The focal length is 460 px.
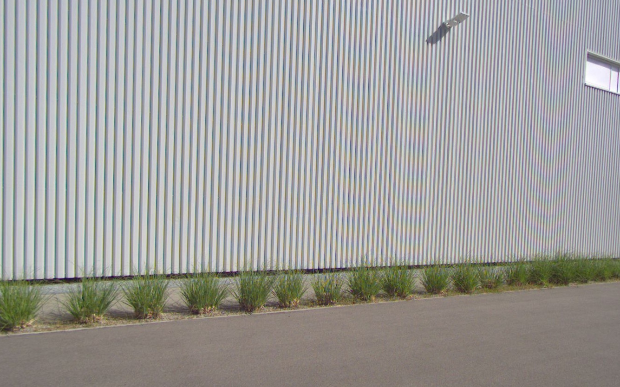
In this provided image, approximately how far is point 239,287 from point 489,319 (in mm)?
3681

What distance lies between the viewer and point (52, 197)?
723 cm

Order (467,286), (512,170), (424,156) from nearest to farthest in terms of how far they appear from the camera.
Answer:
(467,286) < (424,156) < (512,170)

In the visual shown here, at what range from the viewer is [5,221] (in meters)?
6.82

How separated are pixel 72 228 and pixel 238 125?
355cm

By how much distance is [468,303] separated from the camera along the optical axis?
25.2 ft

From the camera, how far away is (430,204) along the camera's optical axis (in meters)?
11.9

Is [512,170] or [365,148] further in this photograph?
[512,170]

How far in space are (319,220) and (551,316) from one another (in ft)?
15.4

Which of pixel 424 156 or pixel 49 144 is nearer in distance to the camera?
pixel 49 144

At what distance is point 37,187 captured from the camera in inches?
278

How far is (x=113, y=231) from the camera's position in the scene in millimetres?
7675

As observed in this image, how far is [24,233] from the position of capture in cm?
695

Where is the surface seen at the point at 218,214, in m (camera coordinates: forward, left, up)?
(8.78, 1.80, -0.39)

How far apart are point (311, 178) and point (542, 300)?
490 cm

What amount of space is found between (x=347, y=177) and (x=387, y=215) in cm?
144

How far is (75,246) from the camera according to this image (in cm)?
735

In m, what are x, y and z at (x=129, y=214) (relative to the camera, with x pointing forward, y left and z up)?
(7.85, 3.17, -0.35)

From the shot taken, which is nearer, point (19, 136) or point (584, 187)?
point (19, 136)

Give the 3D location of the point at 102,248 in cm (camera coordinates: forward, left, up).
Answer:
(757, 356, -90)

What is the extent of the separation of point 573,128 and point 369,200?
343 inches

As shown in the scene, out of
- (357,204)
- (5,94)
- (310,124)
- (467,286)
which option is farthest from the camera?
(357,204)

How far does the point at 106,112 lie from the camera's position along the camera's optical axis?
765 cm
